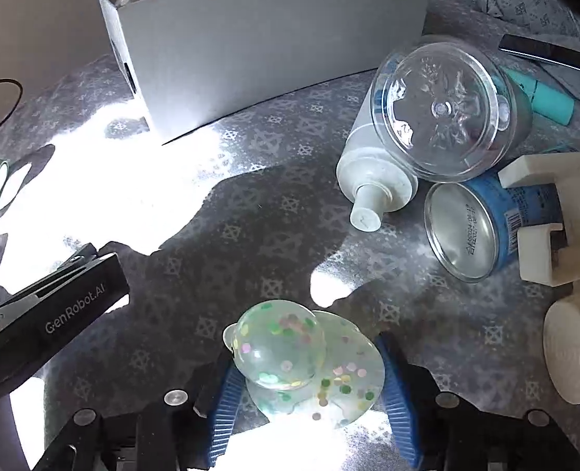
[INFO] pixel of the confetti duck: (303, 361)
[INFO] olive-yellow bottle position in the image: not found
